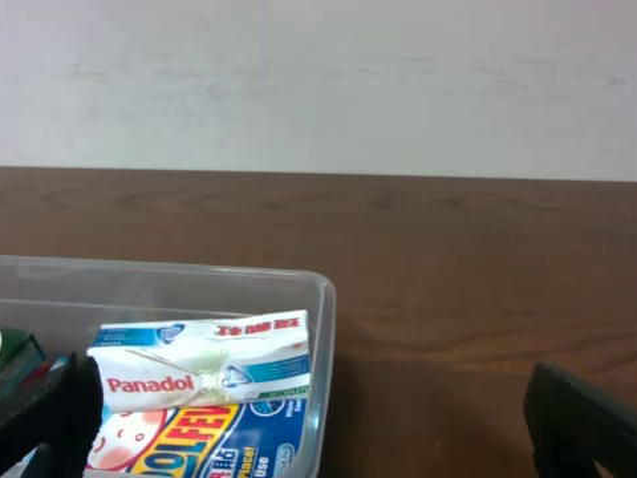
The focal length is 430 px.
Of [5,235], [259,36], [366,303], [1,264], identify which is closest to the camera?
[1,264]

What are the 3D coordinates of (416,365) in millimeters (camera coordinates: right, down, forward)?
(71, 92, 316)

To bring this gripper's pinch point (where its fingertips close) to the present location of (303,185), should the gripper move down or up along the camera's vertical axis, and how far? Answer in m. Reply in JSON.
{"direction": "up", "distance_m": 0.107}

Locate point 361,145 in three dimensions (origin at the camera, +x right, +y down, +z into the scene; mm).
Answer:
(60, -130, 598)

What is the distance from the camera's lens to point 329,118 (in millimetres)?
585

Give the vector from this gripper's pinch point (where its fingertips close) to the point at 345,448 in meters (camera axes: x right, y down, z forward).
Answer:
(0.018, 0.093, 0.167)

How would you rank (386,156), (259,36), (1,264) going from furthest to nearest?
(386,156) > (259,36) > (1,264)

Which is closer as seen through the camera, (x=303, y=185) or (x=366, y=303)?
(x=366, y=303)

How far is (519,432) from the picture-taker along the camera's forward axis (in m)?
0.27

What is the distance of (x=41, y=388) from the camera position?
7.6cm

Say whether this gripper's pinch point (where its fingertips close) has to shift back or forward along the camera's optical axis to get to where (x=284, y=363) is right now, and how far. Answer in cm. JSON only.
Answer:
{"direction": "forward", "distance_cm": 14.0}

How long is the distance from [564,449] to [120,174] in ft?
2.12

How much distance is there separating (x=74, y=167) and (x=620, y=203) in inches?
29.65

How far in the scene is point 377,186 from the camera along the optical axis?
574 millimetres

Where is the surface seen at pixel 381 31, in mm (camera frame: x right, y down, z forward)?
(77, -254, 524)

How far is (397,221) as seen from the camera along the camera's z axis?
0.50 m

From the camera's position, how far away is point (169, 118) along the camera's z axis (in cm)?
61.4

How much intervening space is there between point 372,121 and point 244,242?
0.824ft

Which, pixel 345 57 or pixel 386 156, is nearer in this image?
pixel 345 57

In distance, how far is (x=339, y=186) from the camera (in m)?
0.57

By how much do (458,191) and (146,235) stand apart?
0.39 m

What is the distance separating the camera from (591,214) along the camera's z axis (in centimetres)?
50.6

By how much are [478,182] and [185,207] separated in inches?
15.22

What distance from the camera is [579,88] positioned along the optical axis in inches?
21.17

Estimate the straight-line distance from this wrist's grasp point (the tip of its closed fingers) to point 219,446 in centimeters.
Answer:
15.8

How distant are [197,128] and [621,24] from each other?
1.797ft

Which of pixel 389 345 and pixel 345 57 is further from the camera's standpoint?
pixel 345 57
